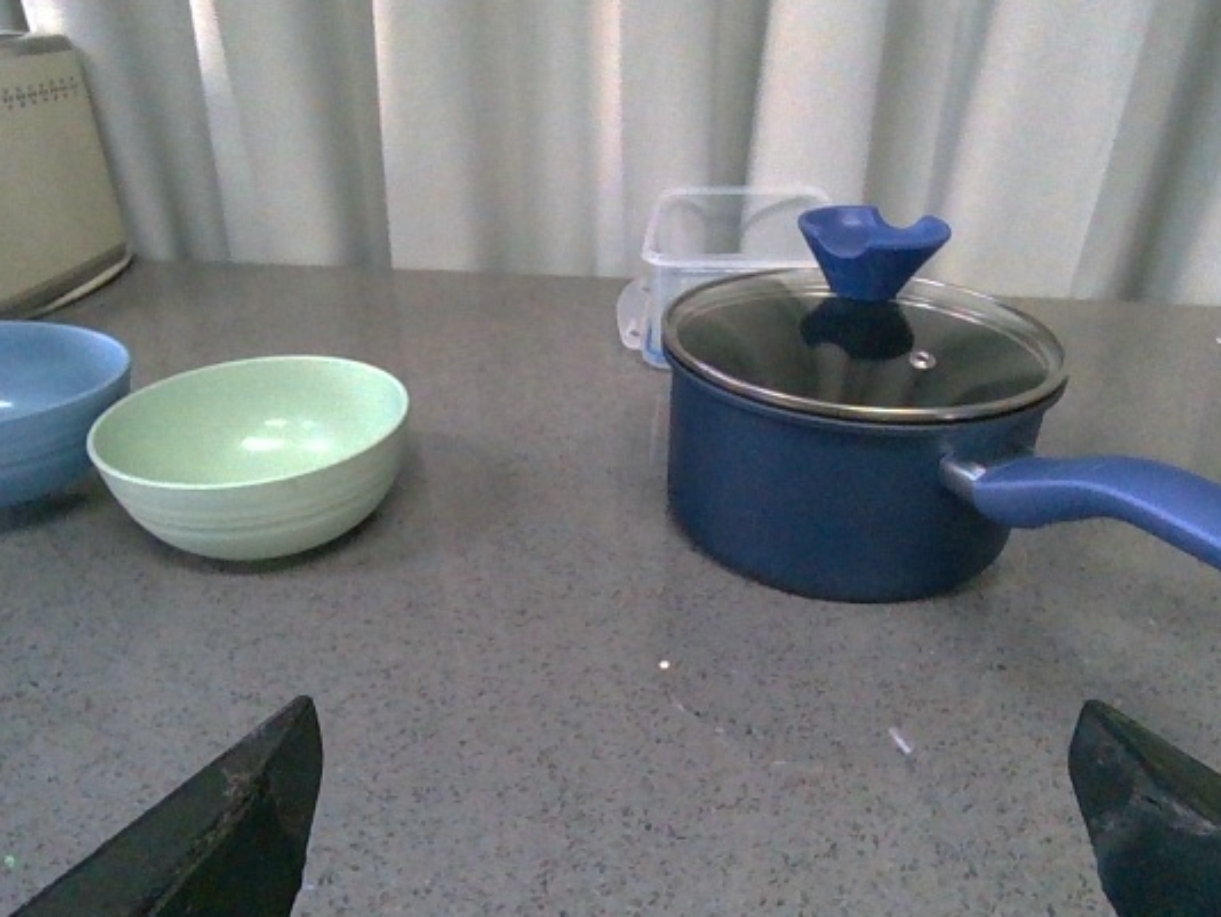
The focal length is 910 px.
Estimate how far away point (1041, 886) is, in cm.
26.5
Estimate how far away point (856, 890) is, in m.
0.263
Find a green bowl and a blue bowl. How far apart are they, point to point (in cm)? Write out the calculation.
Green bowl: at (250, 460), depth ≈ 46.1 cm
Blue bowl: at (12, 394), depth ≈ 47.7 cm
Gap in the image plane ≈ 13.8 cm
Depth gap = 47.7 − 46.1 = 1.6 cm
Total distance = √(gap in the image plane² + depth gap²) = √(13.8² + 1.6²) = 13.9 cm
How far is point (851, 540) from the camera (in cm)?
36.3
